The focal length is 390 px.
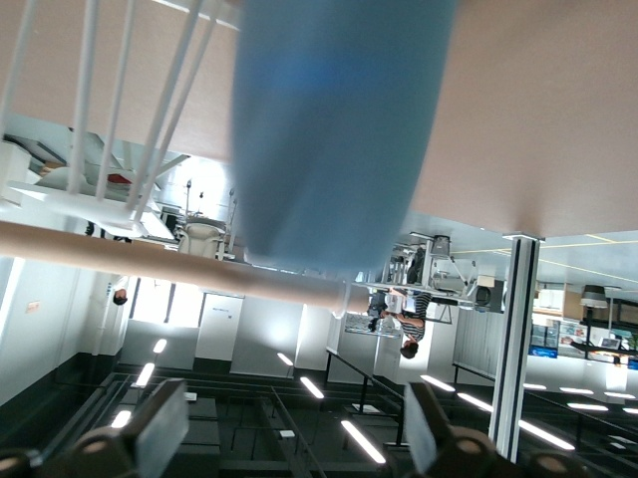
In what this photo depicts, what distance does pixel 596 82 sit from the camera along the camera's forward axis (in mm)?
260

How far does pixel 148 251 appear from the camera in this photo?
0.517 ft

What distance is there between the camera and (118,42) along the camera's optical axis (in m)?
0.300

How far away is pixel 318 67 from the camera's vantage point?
0.140 metres

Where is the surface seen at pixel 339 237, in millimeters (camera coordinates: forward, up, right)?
(142, 2, 6)

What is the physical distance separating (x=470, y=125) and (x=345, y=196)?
0.263 meters

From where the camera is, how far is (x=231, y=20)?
0.245m

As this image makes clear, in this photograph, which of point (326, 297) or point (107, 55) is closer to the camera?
point (326, 297)

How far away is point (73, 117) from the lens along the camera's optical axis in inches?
19.21

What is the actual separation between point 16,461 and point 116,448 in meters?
0.022

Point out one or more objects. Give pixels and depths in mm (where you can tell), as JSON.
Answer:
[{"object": "light-blue cup", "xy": [329, 130], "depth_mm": 139}, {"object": "white wires", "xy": [117, 100]}]

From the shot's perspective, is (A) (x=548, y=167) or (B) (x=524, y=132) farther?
(A) (x=548, y=167)

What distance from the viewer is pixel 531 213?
0.605 metres

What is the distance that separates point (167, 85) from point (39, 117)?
428 millimetres

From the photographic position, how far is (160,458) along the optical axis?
0.127 meters

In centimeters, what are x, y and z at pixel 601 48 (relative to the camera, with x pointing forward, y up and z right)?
(22.9, 11.7, 16.7)

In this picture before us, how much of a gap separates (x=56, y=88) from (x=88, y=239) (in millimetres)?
359
